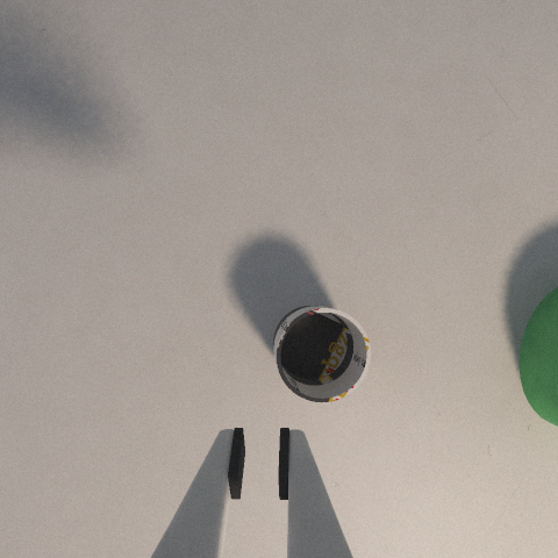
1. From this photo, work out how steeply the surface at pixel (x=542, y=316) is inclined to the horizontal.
roughly 90 deg
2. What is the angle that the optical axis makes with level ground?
roughly 86 deg
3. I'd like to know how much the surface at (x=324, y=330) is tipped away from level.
roughly 0 deg
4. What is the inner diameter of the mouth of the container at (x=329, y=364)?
roughly 1.6in
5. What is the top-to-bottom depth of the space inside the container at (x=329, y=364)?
roughly 1.6in
